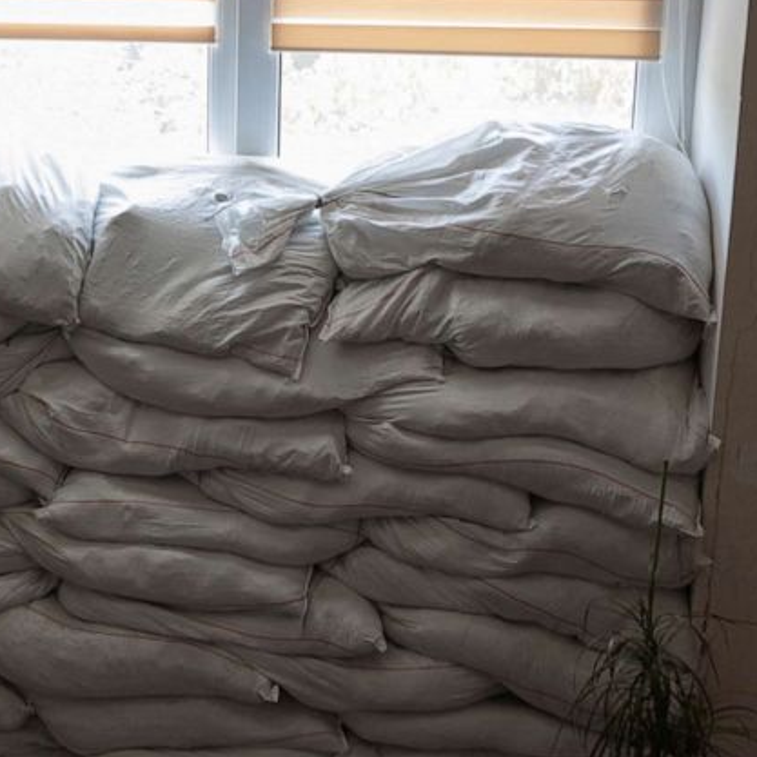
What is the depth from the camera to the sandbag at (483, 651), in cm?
259.8
